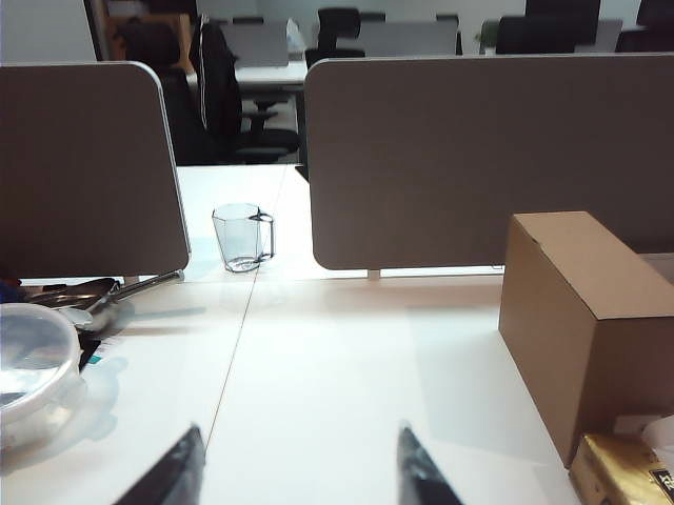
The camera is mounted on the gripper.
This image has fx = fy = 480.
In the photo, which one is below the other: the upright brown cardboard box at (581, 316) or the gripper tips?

the gripper tips

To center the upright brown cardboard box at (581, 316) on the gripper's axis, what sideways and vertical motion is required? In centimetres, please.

21.1 cm to the right, then 17.0 cm down

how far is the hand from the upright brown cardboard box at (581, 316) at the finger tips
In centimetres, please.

38.6 cm

